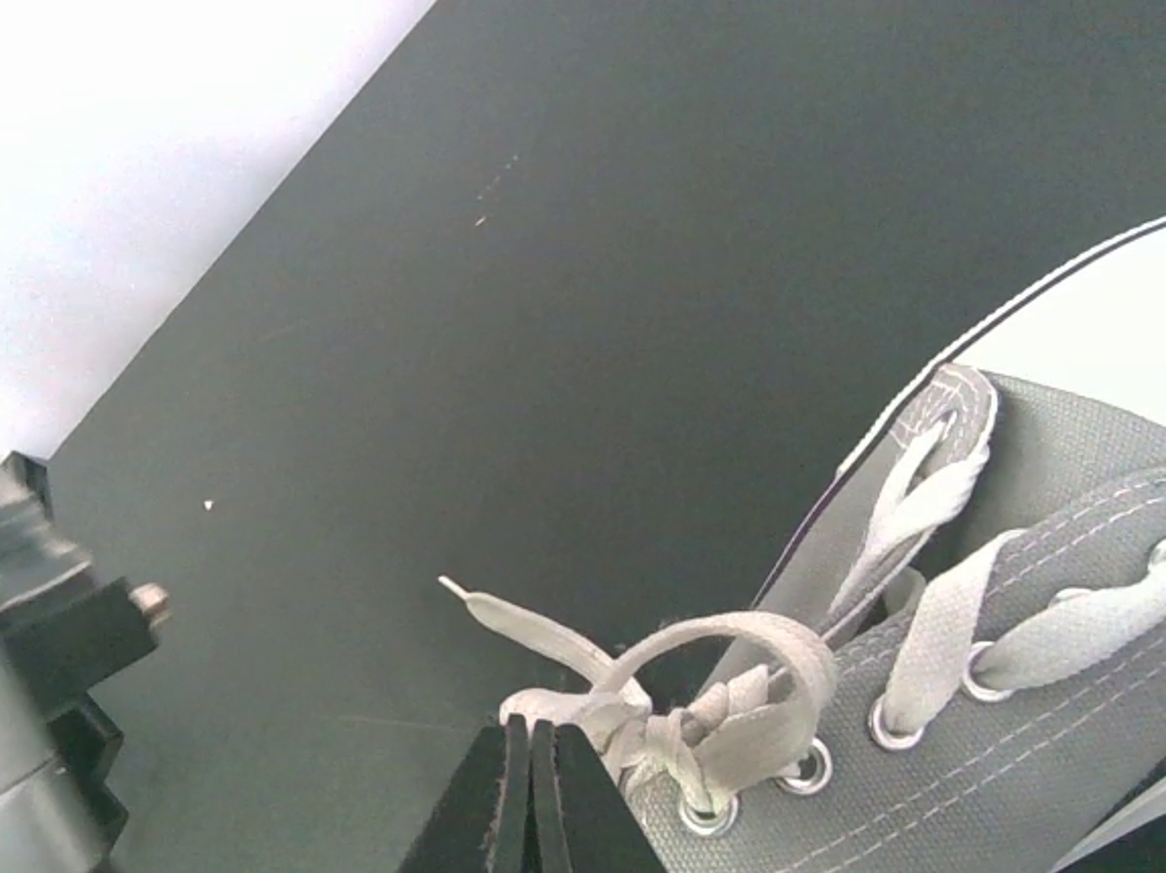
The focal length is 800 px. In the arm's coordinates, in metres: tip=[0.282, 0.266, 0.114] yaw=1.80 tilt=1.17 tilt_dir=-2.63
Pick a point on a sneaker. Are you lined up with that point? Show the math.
Sneaker: pixel (1024, 813)
Going straight down, the gripper lands at: (686, 841)
Offset right in the picture ≈ 0.047 m
Offset up in the picture ≈ 0.002 m
Picture right, in the arm's axes = (cos(yaw), sin(yaw)) = (cos(1.80), sin(1.80)) = (-0.227, 0.974)
Picture up, in the arm's axes = (-sin(yaw), cos(yaw)) = (-0.974, -0.227)
Move = offset right · picture right + offset up · picture up = 0.047 · (-0.227, 0.974) + 0.002 · (-0.974, -0.227) = (-0.013, 0.045) m
Goal = tip + move = (0.282, 0.266) + (-0.013, 0.045) = (0.269, 0.311) m
Distance to move = √((-0.013)² + 0.045²) = 0.047 m
Lined up (within 0.02 m)? 0.047 ≥ 0.02, so no
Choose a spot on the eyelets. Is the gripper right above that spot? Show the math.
Eyelets: pixel (813, 766)
Going straight down, the gripper lands at: (686, 841)
Offset right in the picture ≈ 0.021 m
Offset up in the picture ≈ 0.010 m
Picture right, in the arm's axes = (cos(yaw), sin(yaw)) = (cos(1.80), sin(1.80)) = (-0.227, 0.974)
Picture up, in the arm's axes = (-sin(yaw), cos(yaw)) = (-0.974, -0.227)
Move = offset right · picture right + offset up · picture up = 0.021 · (-0.227, 0.974) + 0.010 · (-0.974, -0.227) = (-0.015, 0.018) m
Goal = tip + move = (0.282, 0.266) + (-0.015, 0.018) = (0.267, 0.284) m
Distance to move = √((-0.015)² + 0.018²) = 0.023 m
Lined up (within 0.02 m)? 0.023 ≥ 0.02, so no
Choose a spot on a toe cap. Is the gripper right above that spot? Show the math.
Toe cap: pixel (1106, 325)
Going straight down, the gripper lands at: (686, 841)
Offset right in the picture ≈ 0.088 m
Offset up in the picture ≈ 0.086 m
Picture right, in the arm's axes = (cos(yaw), sin(yaw)) = (cos(1.80), sin(1.80)) = (-0.227, 0.974)
Picture up, in the arm's axes = (-sin(yaw), cos(yaw)) = (-0.974, -0.227)
Move = offset right · picture right + offset up · picture up = 0.088 · (-0.227, 0.974) + 0.086 · (-0.974, -0.227) = (-0.104, 0.066) m
Goal = tip + move = (0.282, 0.266) + (-0.104, 0.066) = (0.178, 0.332) m
Distance to move = √((-0.104)² + 0.066²) = 0.123 m
Lined up (within 0.02 m)? 0.123 ≥ 0.02, so no
